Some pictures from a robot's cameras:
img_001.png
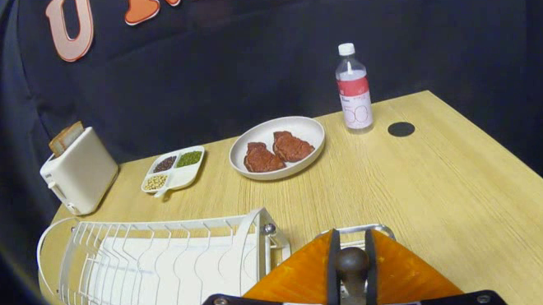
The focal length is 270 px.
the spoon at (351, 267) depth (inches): 4
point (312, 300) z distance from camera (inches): 3
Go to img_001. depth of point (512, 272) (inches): 6
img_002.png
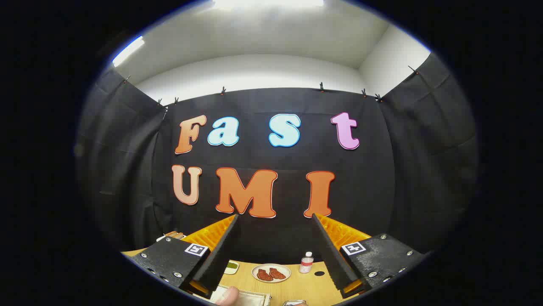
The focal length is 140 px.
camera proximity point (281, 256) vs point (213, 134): point (281, 256)
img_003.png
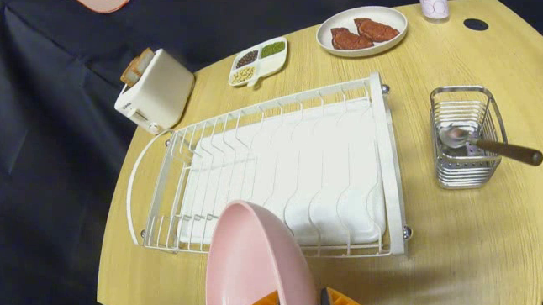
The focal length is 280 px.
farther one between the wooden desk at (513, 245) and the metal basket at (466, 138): metal basket
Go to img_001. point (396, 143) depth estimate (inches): 16
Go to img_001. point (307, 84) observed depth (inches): 24
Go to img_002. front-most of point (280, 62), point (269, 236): point (269, 236)
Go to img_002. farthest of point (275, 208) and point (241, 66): point (241, 66)
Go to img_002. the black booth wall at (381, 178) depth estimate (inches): 25
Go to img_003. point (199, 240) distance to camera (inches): 16
